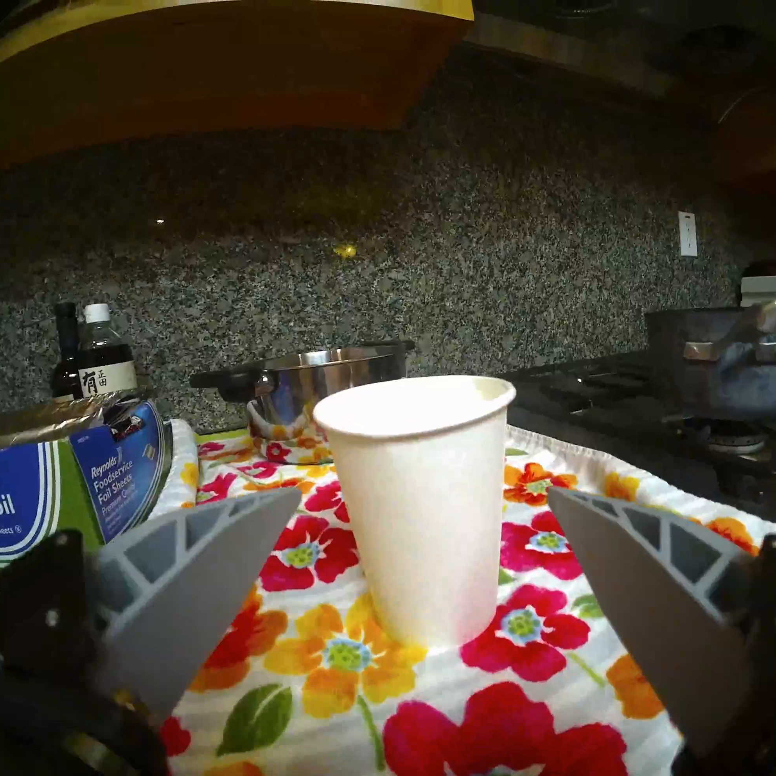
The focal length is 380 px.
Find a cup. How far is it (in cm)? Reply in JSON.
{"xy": [417, 446], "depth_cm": 12.5}
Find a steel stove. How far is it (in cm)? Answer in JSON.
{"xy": [758, 467], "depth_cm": 22.5}
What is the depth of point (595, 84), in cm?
69.3
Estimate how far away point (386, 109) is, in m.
0.54
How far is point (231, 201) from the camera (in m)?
0.53
